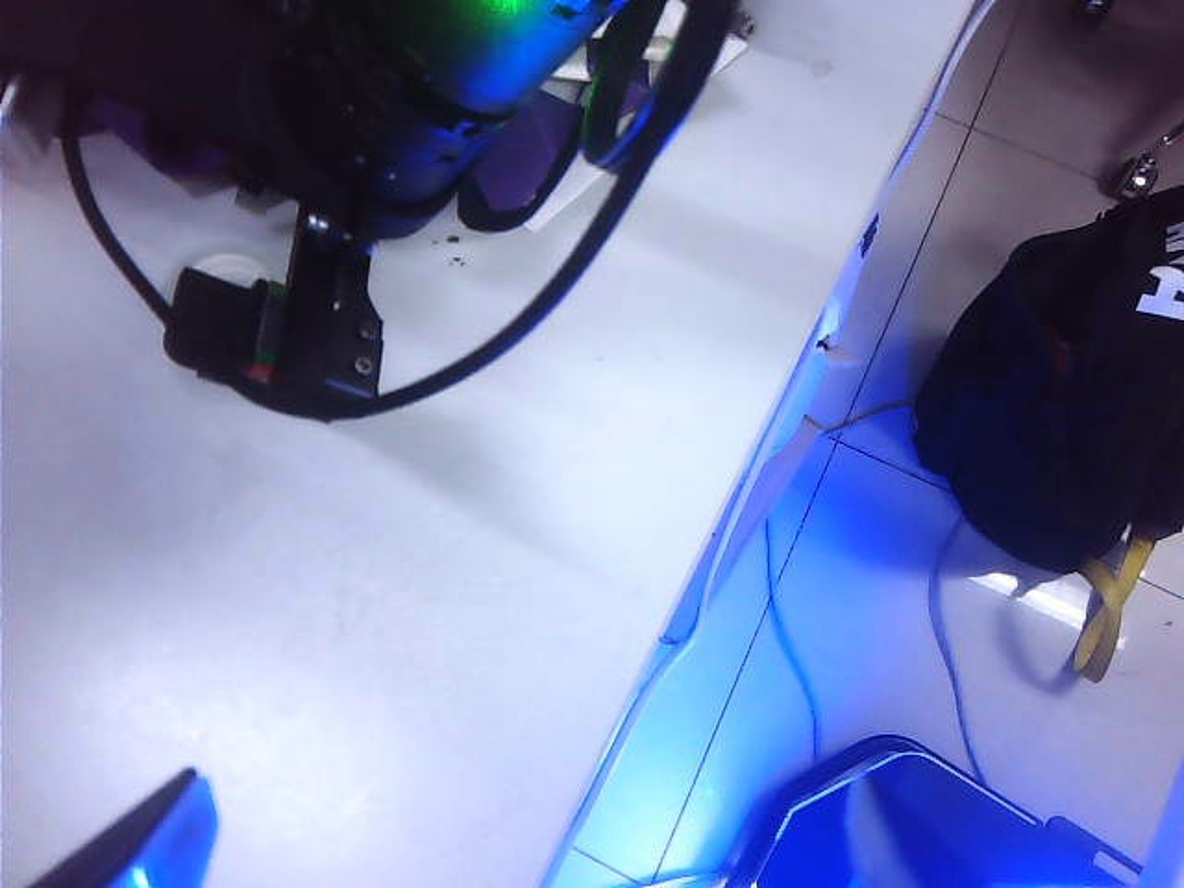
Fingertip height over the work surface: 21.0 cm
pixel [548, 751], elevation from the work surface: 0.0 cm
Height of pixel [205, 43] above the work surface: 13.5 cm
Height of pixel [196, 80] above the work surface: 13.2 cm
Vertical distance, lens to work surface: 31.3 cm
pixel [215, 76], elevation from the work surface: 13.2 cm
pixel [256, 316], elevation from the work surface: 10.0 cm
